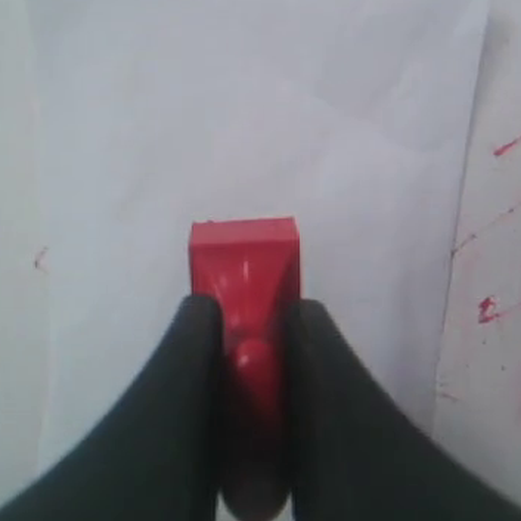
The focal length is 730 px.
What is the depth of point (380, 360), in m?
0.19
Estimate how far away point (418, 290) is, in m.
0.19
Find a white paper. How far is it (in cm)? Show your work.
Pixel: (214, 89)
Edges: (46, 210), (456, 210)
Span in the image = 456 - 46 = 410 px
True span: about 10.4 cm
Depth = focal length * true span / span in the image = 730 * 10.4 / 410 = 18.5 cm
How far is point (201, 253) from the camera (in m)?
0.12
